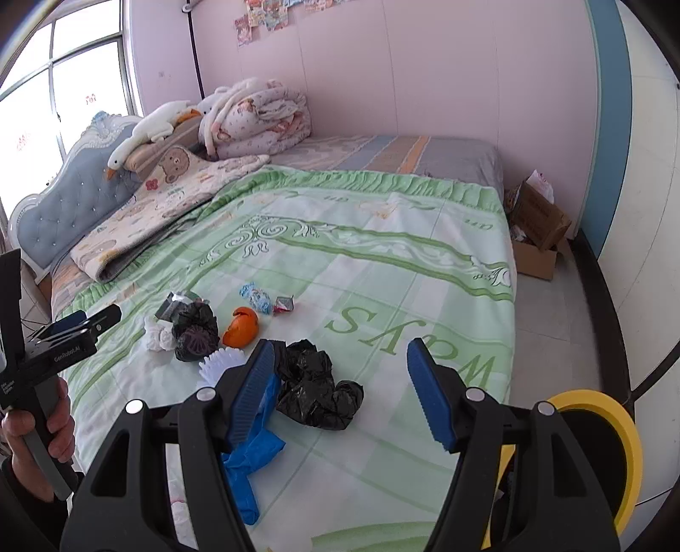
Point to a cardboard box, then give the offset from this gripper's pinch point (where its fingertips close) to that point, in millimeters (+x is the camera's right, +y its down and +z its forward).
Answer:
(538, 229), offset (976, -265, 889)

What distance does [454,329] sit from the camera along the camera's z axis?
31.6 centimetres

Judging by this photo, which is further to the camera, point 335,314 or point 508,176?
point 508,176

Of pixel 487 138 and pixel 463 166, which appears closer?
pixel 463 166

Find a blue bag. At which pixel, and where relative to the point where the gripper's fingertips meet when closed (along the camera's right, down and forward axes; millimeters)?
(251, 454), offset (-81, 122, 51)

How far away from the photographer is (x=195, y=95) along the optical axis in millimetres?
1706

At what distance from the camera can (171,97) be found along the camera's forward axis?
1.51m

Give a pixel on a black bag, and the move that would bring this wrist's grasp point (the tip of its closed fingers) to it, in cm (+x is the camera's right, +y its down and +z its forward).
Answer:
(317, 389), offset (-2.4, 6.6, 9.1)

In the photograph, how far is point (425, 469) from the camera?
18.8cm

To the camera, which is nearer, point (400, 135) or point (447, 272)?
point (447, 272)

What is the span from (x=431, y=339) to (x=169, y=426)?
299mm

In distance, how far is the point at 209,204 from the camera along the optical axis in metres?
0.79

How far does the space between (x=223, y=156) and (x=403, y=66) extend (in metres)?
1.20

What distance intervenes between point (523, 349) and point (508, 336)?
0.74 m

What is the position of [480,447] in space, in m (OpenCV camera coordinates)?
(0.038, 0.047, 0.052)

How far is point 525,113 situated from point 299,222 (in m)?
1.34

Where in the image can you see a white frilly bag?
(221, 365)

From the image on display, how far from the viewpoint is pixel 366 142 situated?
1.27 m

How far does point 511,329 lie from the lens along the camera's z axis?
293mm

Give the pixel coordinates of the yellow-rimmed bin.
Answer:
(604, 450)

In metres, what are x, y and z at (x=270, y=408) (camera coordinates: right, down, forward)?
(-0.073, 0.135, 0.234)

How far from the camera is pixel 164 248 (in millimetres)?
618
